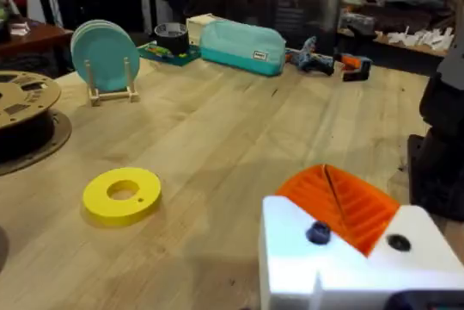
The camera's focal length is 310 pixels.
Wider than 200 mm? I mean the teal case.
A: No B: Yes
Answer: A
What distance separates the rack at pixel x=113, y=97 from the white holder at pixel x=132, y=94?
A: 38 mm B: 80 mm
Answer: A
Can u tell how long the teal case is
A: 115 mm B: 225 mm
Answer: B
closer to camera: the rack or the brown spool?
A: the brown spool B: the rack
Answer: A
